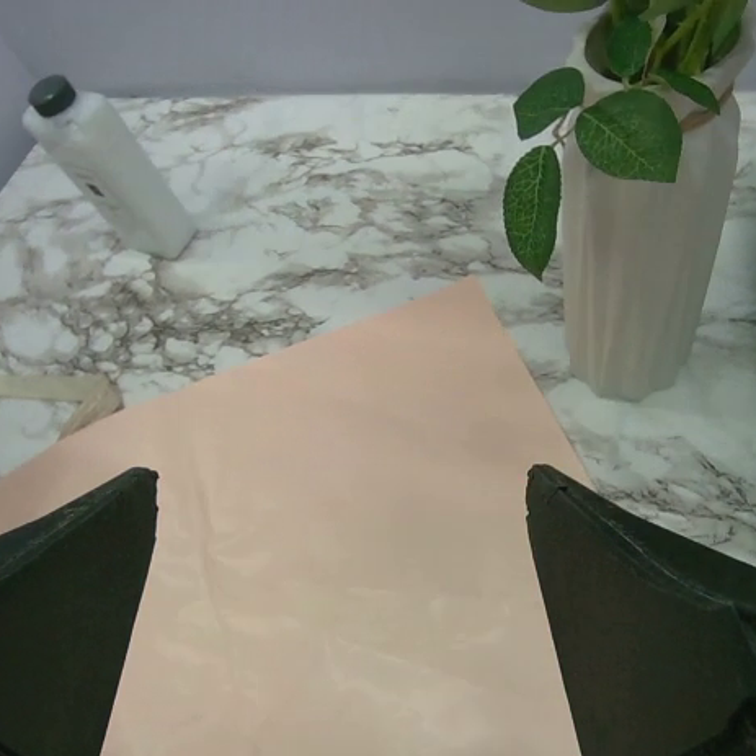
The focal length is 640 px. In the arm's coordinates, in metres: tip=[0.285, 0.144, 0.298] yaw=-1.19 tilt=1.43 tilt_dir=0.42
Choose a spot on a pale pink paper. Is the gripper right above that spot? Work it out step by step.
Pale pink paper: at (340, 627)
Where the gripper would land: (487, 668)
Gap right in the picture ~ -0.092 m
Gap up in the picture ~ 0.029 m
Picture right, in the arm's axes = (cos(yaw), sin(yaw)) = (cos(-1.19), sin(-1.19)) = (0.372, -0.928)
Picture up, in the arm's axes = (-sin(yaw), cos(yaw)) = (0.928, 0.372)
Move = gap right * picture right + gap up * picture up = -0.092 * (0.372, -0.928) + 0.029 * (0.928, 0.372) = (-0.007, 0.096) m
New position = tip + move = (0.285, 0.144) + (-0.007, 0.096) = (0.278, 0.240) m
Distance to move = sqrt((-0.007)**2 + 0.096**2) = 0.096 m
Lined up (within 0.02 m)? 0.096 >= 0.02, so no
